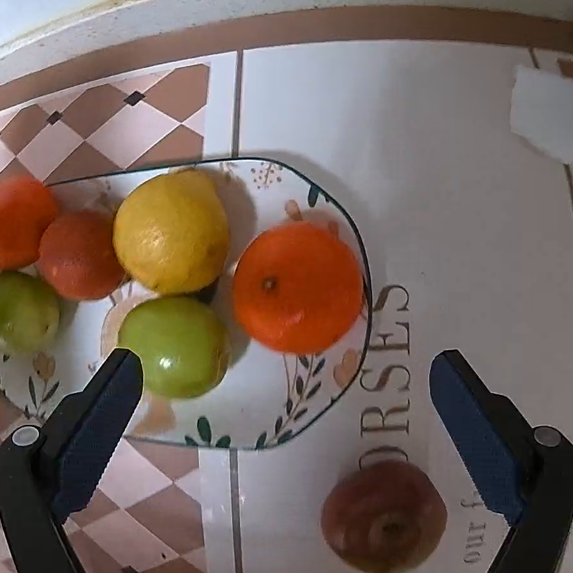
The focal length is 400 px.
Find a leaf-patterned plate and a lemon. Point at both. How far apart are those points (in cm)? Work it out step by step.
Leaf-patterned plate: at (319, 406), depth: about 18.6 cm
Lemon: at (171, 231), depth: about 17.9 cm
Difference in the image plane: about 11.2 cm
Depth difference = 18.6 - 17.9 = 0.7 cm
Total distance = sqrt(difference in the image plane^2 + depth difference^2) = sqrt(11.2^2 + 0.7^2) = 11.2 cm
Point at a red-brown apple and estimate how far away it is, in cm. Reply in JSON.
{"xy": [383, 518], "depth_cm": 14.6}
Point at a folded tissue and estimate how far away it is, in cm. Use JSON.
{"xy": [565, 119], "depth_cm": 21.1}
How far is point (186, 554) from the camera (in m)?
0.201
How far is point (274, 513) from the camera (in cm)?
20.2
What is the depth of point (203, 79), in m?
0.271
